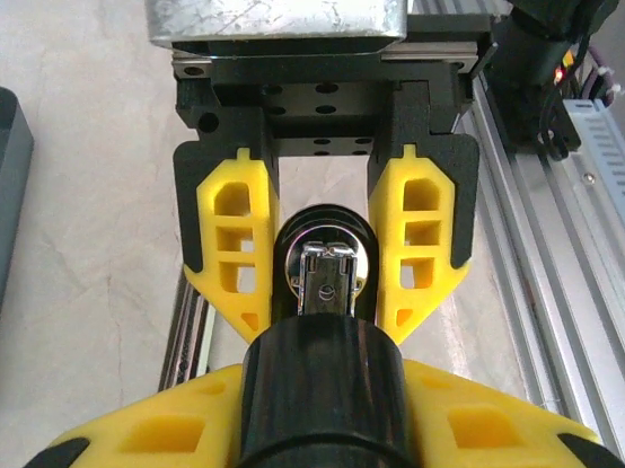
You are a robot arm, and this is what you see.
Query: Give the depth of the spot at pixel (x=499, y=367) relative to the camera. Use millimetres.
Result: 296 mm
Query: How much more distant than the spot at pixel (x=192, y=10) is the spot at pixel (x=109, y=165) in millimetres?
Result: 298 mm
Query: Between the spot at pixel (x=499, y=367) and the spot at pixel (x=96, y=208), what's the distance in millimetres?
Result: 315 mm
Query: What's the range from the camera to the spot at pixel (x=96, y=208) in millimetres?
Result: 341 mm
Query: Quick one: depth of the spot at pixel (x=577, y=396) in millimetres?
Result: 288 mm
Query: quick check: the spot at pixel (x=75, y=281) or the spot at pixel (x=264, y=291) closer to cam?
Result: The spot at pixel (x=264, y=291)
